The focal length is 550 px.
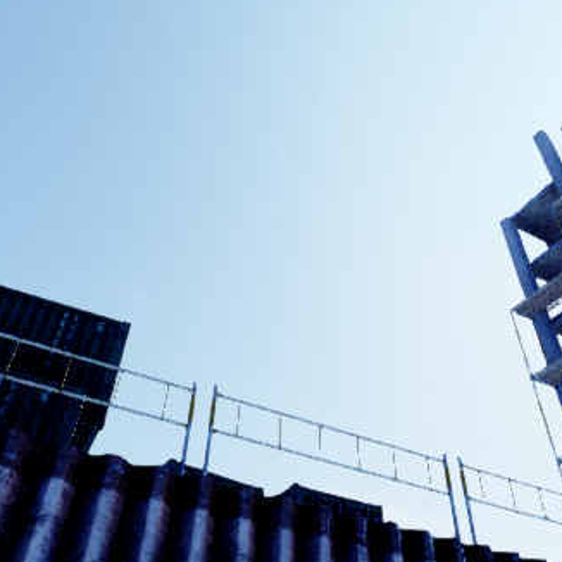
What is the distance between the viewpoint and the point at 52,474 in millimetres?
5275

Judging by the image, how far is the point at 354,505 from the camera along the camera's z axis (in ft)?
42.9

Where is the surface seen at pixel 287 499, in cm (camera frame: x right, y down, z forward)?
(6, 251, 631)

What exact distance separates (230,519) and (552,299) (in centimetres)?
2571

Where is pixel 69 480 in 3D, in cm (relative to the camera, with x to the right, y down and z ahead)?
(-209, 197, 539)

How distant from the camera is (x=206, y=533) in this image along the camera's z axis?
18.7 feet

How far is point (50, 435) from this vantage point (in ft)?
29.8

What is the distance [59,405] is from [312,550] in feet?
17.6

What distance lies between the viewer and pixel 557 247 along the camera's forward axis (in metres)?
29.9

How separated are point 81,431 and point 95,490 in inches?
244

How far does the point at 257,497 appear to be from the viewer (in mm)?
6309

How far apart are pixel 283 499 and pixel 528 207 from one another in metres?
31.3

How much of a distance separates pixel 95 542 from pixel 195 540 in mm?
994

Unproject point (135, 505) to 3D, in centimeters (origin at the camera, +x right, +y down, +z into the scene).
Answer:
(-149, 230, 558)

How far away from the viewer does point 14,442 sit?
5.29 m

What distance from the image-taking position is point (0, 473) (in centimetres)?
507

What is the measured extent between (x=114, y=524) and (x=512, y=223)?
3300cm

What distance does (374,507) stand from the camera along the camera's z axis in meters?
13.3
